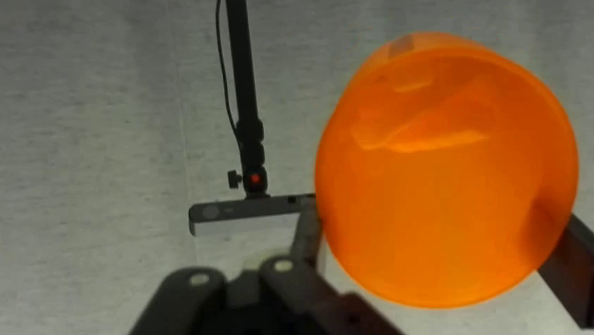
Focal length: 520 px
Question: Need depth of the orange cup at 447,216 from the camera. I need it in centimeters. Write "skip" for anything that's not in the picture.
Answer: That's 16.1 cm.

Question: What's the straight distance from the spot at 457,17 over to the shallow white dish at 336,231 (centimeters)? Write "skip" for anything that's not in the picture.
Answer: skip

